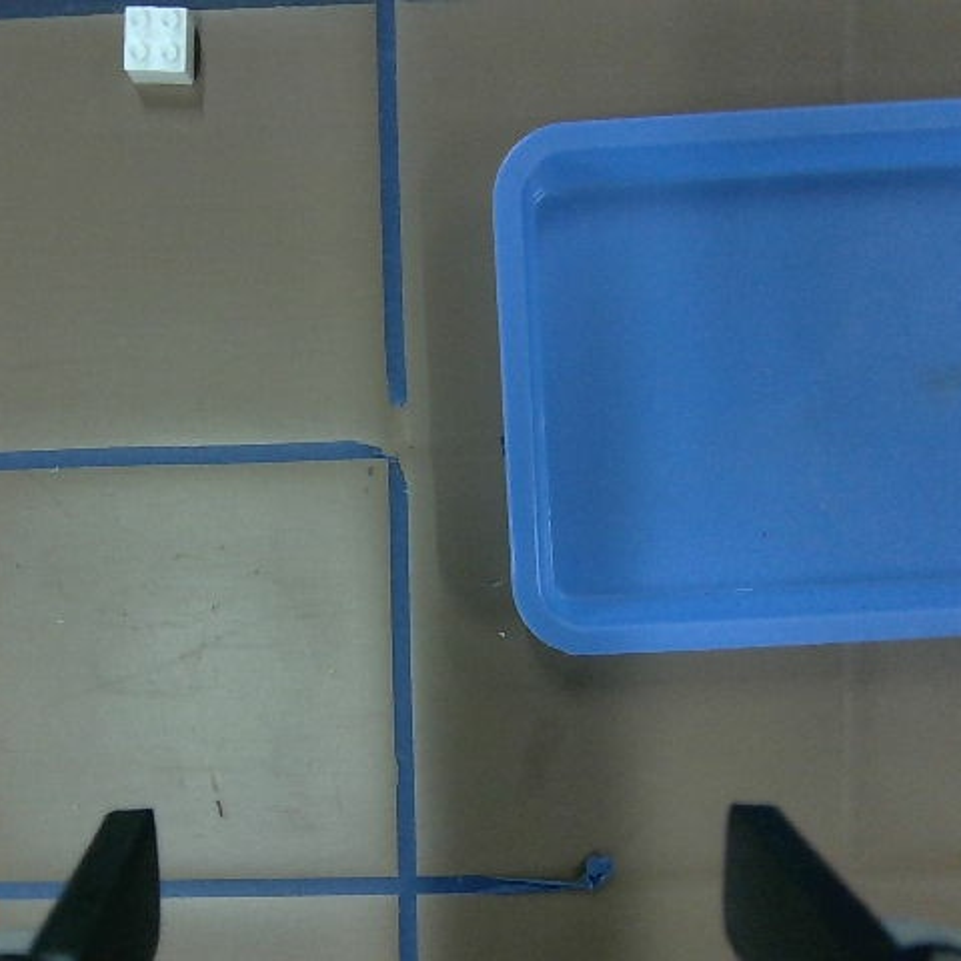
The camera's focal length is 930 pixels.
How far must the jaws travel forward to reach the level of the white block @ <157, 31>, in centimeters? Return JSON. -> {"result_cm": 34.5}
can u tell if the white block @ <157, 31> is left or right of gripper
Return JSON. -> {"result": "left"}
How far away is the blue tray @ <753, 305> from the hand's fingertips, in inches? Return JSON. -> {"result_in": 16.1}
